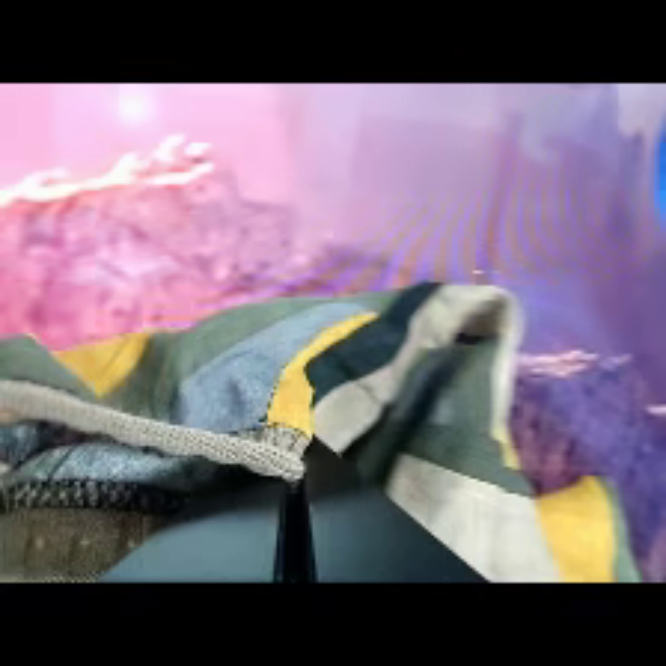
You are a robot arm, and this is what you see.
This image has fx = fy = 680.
The point at (99, 120) is at a depth of 18 cm.
